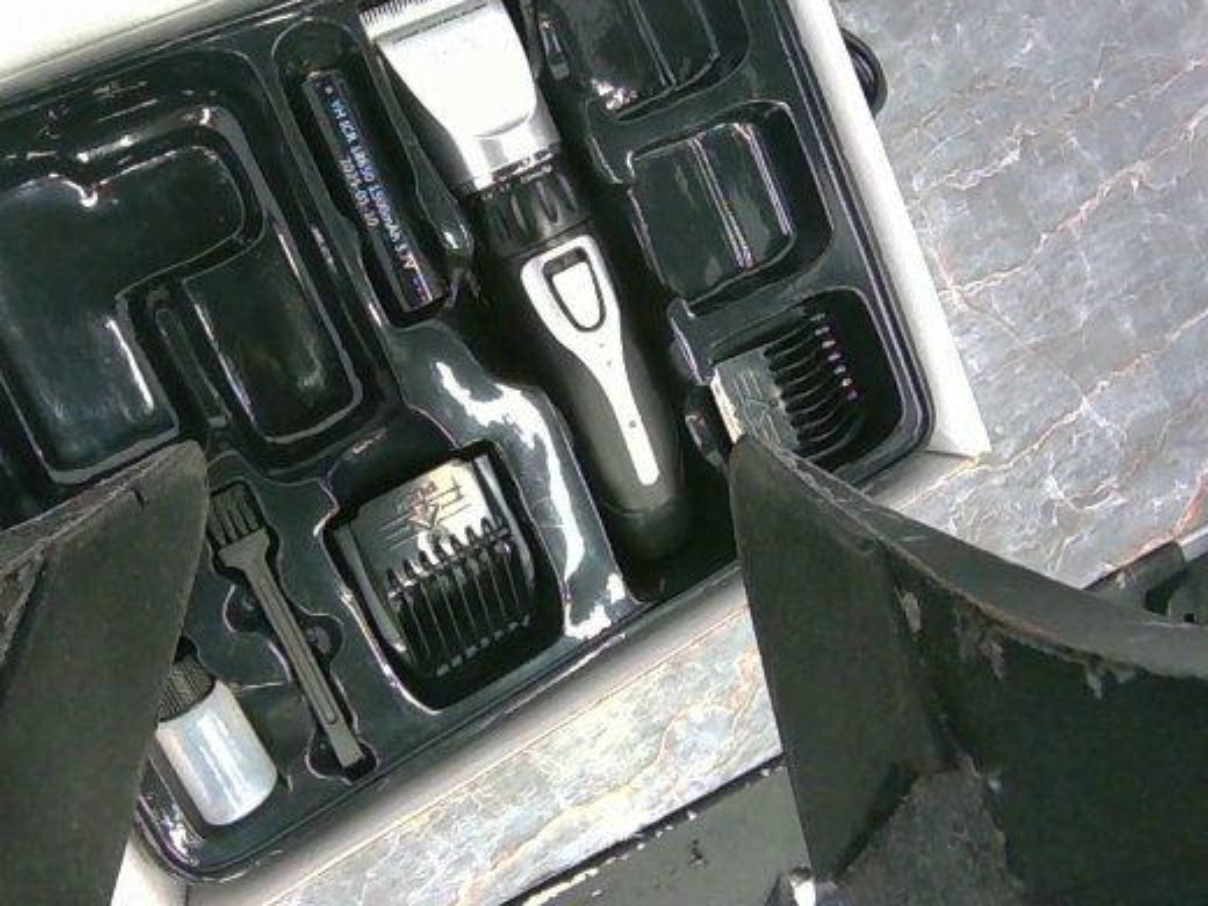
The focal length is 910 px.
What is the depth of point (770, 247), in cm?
27.4
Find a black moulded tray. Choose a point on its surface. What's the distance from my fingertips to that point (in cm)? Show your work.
Where the fingertips would meet: at (467, 465), depth ≈ 14.9 cm
Black moulded tray: at (101, 268), depth ≈ 24.2 cm
Ahead = object depth − fingertip depth = 24.2 − 14.9 = 9.3 cm
Right of the fingertips ≈ -9.9 cm
Down from the fingertips ≈ -4.1 cm
Distance = √(ahead² + right² + down²) = √(9.3² + (-9.9)² + (-4.1)²) = 14.2 cm
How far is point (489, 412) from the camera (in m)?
0.245
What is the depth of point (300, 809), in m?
0.232
